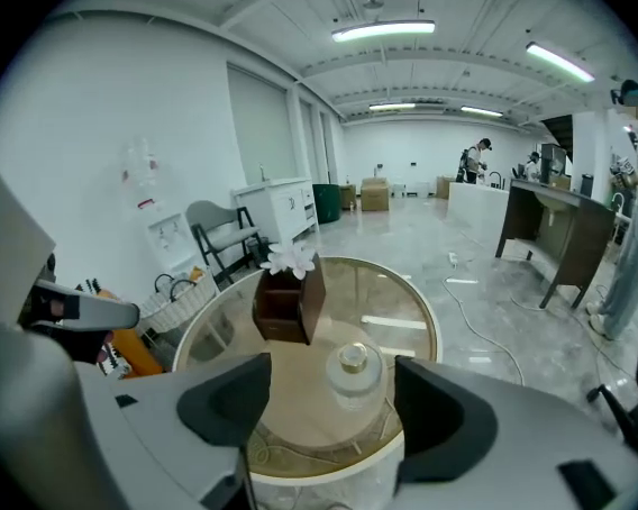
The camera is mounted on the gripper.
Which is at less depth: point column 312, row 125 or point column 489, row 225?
point column 489, row 225

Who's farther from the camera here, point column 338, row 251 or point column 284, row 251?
point column 338, row 251

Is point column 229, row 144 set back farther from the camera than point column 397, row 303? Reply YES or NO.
YES

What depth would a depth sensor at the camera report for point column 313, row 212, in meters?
about 2.41 m

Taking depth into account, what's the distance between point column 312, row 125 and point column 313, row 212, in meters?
about 2.55 m

